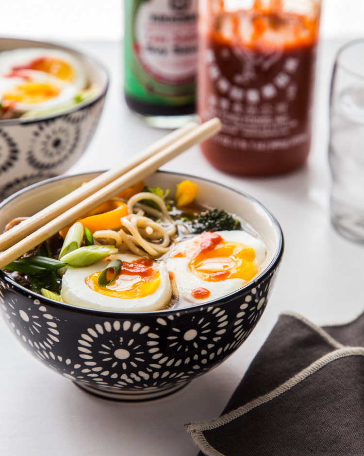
Operator: Quick question, how long is the sliced green onion seen at (x=87, y=255)? Answer in inches. Format: JSON
Robot: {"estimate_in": 1.0}
Operator: Judging by the image, how wide do you think the sliced green onion seen at (x=87, y=255) is? Answer in inches. Format: JSON
Robot: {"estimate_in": 0.4}
Operator: What would a ruler say the soft boiled egg half seen at (x=124, y=289) is, lengthwise? Answer in inches. Format: JSON
Robot: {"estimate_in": 2.1}
Operator: What's the biggest dimension of the bowl foot base seen at (x=132, y=394)? Answer in inches. Format: JSON
Robot: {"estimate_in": 2.3}
Operator: Is the broccoli floret seen at (x=214, y=221) or is the soft boiled egg half seen at (x=124, y=289) the farther one from the camera? Format: JSON
Robot: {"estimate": "broccoli floret"}
